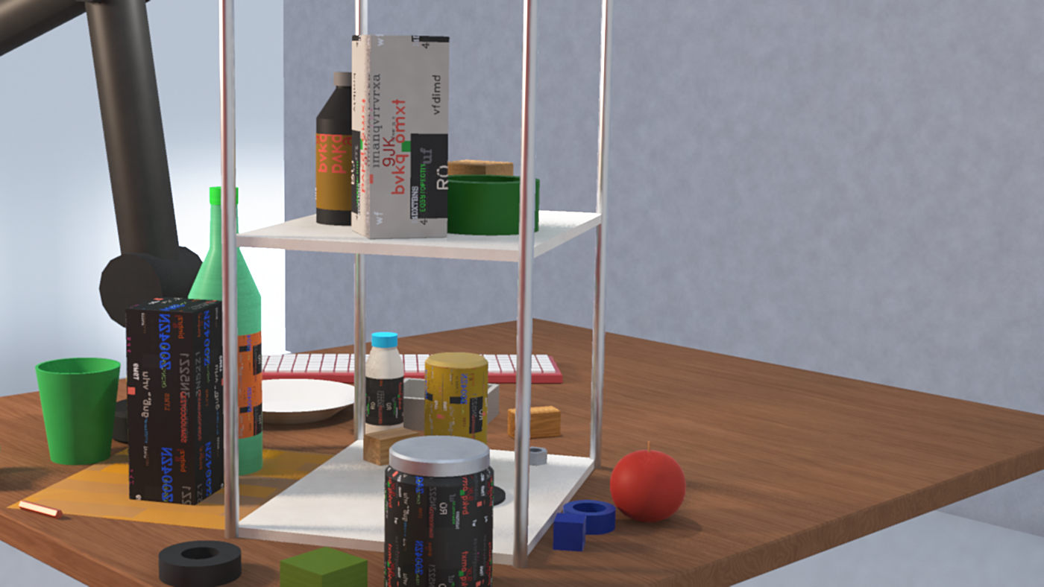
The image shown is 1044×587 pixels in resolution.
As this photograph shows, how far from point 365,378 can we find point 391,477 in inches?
19.41

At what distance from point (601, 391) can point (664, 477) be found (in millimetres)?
221

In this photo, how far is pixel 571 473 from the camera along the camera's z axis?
157.7 cm

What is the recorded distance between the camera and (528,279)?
1.269 m

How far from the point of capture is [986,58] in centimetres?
445.9

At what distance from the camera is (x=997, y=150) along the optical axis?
4.463 m

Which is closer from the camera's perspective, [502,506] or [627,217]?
[502,506]

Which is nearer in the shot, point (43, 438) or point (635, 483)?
point (635, 483)

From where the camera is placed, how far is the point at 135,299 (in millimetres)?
1671

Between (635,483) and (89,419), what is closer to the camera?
(635,483)

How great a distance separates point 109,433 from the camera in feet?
5.333

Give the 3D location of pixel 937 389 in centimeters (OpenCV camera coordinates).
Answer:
(129.8, 29.9, 467.9)

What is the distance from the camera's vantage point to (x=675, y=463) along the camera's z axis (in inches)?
56.60

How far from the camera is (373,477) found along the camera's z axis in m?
1.546

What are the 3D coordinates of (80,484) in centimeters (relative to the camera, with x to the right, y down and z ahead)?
(-45.1, 19.6, 153.3)

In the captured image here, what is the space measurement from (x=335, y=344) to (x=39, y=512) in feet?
17.664

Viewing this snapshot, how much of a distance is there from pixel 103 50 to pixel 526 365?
0.686 m
